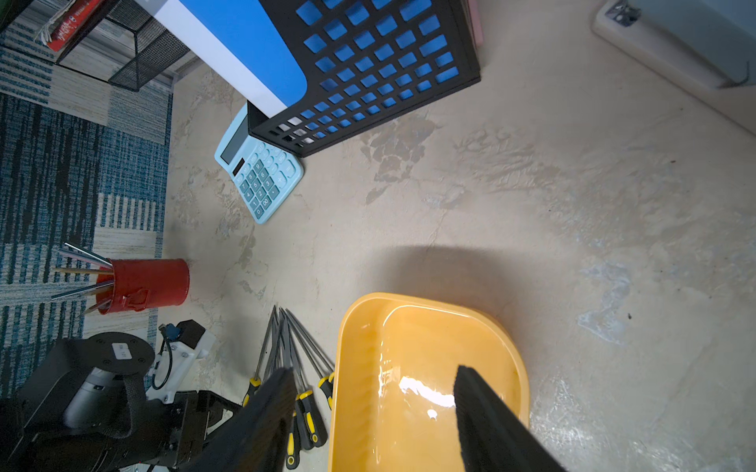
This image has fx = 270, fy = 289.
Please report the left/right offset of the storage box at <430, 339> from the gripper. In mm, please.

right by 58 millimeters

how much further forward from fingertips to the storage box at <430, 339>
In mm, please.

143 millimeters

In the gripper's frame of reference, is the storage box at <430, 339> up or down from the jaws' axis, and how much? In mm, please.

down by 132 millimeters

